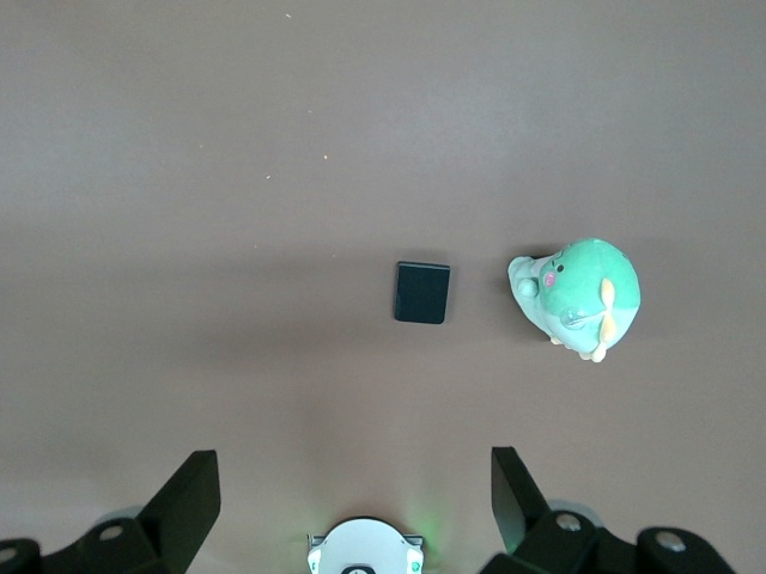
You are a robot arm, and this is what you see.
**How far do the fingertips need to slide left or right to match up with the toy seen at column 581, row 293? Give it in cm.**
right: 21.3 centimeters

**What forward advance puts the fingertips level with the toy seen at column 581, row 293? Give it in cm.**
31.0 centimeters

